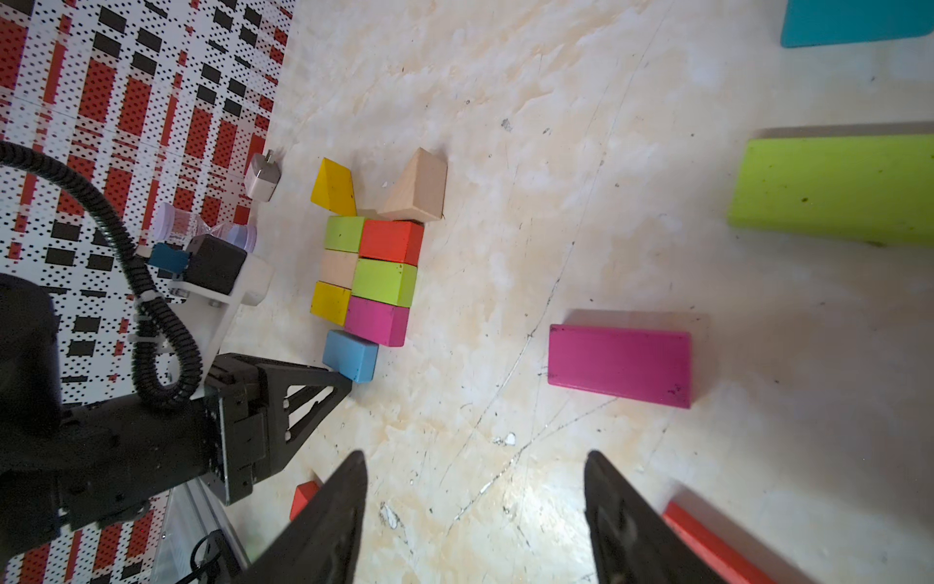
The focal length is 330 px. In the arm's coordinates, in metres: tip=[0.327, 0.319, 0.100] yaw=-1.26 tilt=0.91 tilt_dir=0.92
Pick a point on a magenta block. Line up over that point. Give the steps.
Magenta block: at (630, 363)
Spot straight below the gripper: (578, 432)
Offset right in the picture ≈ 0.032 m
Offset up in the picture ≈ 0.031 m
Picture right, in the arm's axes = (cos(yaw), sin(yaw)) = (cos(-1.26), sin(-1.26)) = (0.306, -0.952)
Picture up, in the arm's axes = (-sin(yaw), cos(yaw)) = (0.952, 0.306)
Move = offset right × picture right + offset up × picture up = 0.032 × (0.306, -0.952) + 0.031 × (0.952, 0.306) = (0.039, -0.021) m
New position = tip + move = (0.327, 0.319) + (0.039, -0.021) = (0.366, 0.298) m
Length of the move = √(0.039² + (-0.021)²) = 0.044 m
Lined up before moving (within 0.02 m)? 0.044 ≥ 0.02, so no
